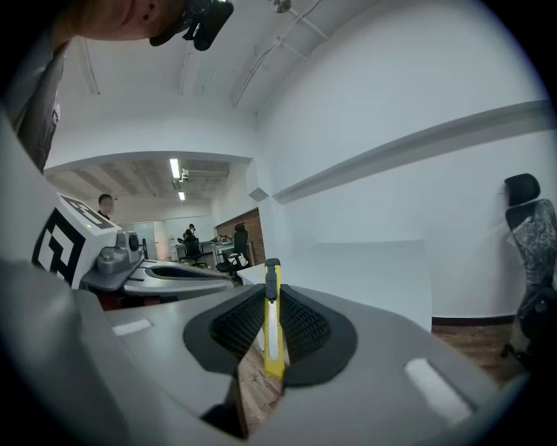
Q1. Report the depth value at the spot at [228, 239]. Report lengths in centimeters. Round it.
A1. 305

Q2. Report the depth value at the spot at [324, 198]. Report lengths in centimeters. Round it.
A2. 137

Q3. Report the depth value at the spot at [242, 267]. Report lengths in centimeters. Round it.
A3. 220

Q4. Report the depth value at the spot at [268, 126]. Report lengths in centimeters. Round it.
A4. 177

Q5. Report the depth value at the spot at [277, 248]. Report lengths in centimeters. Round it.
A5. 188

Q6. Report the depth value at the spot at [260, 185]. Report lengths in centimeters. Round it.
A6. 185

